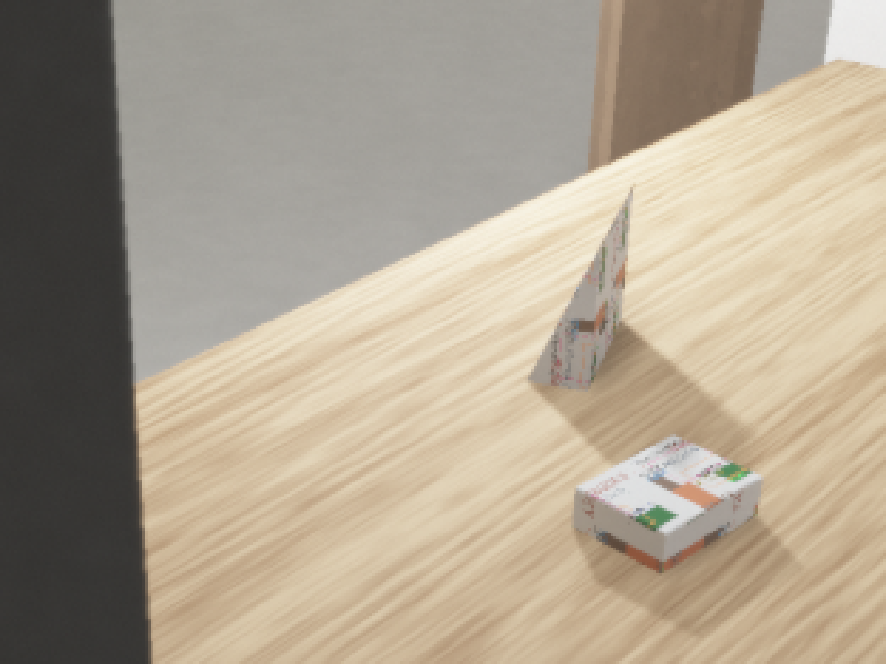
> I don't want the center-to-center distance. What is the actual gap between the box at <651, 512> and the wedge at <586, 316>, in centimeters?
8.9
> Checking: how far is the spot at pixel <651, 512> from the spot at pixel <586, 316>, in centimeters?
15.7
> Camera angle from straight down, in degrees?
64
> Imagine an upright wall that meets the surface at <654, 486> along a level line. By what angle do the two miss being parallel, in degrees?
90
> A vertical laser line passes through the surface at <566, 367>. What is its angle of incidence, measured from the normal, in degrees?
90
